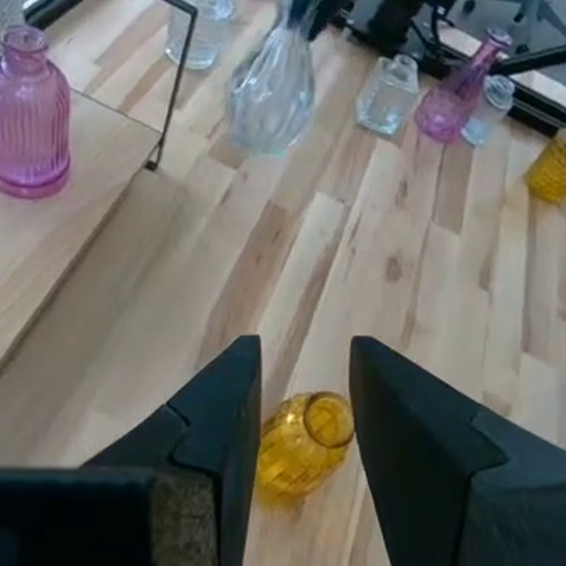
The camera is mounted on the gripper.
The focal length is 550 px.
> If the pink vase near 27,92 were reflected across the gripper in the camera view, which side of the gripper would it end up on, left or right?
Right.
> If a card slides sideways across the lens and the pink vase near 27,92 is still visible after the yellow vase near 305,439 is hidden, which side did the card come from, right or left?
Right.
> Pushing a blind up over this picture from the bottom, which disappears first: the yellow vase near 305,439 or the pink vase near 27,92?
The yellow vase.
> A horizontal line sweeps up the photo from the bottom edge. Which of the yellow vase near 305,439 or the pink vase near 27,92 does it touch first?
The yellow vase.
